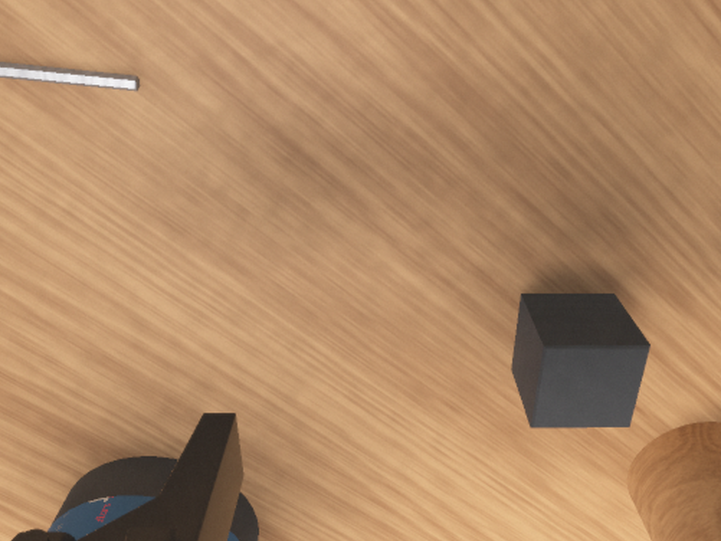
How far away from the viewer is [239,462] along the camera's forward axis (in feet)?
0.358

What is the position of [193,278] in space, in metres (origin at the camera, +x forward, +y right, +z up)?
(0.158, -0.043, -0.002)

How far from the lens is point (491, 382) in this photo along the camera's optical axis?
0.172 meters

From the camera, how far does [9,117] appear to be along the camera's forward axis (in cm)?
13.9

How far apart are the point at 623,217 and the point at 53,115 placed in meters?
0.136

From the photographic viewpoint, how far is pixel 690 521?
158mm

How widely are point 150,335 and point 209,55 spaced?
0.251 feet

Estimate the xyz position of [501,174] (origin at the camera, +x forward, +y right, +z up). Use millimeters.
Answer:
(143, 34, 23)

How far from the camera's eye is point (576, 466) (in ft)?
0.615

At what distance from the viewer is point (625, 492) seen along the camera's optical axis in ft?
0.632

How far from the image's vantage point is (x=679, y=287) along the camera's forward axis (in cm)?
15.7

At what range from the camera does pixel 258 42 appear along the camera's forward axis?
130mm

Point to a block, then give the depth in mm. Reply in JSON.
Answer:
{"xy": [577, 360], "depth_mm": 138}
